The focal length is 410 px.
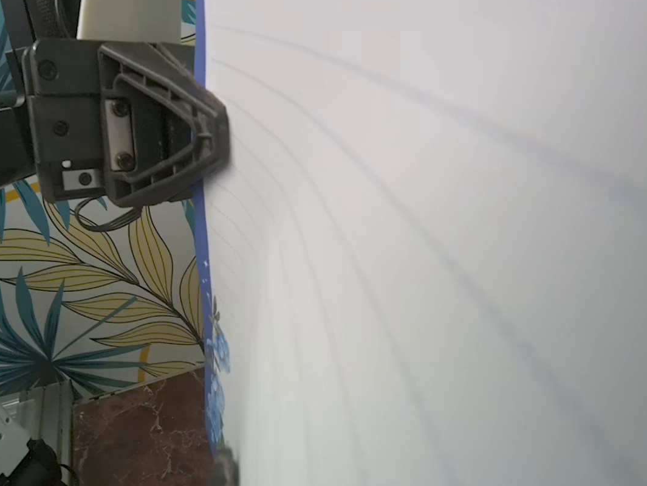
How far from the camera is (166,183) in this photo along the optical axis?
0.149 m

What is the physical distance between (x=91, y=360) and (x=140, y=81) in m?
0.756

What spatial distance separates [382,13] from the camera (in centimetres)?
5.4

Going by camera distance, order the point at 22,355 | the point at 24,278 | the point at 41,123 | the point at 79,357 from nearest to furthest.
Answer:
the point at 41,123
the point at 24,278
the point at 22,355
the point at 79,357

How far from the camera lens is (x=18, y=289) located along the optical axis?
0.620 m

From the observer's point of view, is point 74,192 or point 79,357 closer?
point 74,192

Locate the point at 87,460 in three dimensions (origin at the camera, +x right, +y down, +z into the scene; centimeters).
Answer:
(-36.8, 31.7, 58.1)

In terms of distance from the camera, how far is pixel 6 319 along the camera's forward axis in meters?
0.625

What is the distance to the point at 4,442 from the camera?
0.384m

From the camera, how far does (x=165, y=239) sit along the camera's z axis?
2.410ft

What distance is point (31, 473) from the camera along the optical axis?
0.399 meters

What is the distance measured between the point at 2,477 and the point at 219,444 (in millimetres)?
446

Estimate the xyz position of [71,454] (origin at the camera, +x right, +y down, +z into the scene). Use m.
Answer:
(-0.399, 0.315, 0.587)

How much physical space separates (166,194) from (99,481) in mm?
591

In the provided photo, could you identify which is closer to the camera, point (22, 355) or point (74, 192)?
point (74, 192)

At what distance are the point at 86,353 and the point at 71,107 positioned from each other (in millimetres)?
716

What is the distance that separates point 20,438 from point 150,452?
239mm

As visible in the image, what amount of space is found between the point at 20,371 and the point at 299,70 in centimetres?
85.6

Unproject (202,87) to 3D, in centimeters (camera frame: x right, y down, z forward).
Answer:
(-4.3, -5.1, 13.7)

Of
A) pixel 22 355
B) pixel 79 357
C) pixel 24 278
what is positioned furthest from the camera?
pixel 79 357

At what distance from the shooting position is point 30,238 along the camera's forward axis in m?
0.605

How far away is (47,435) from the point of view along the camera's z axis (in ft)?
2.006
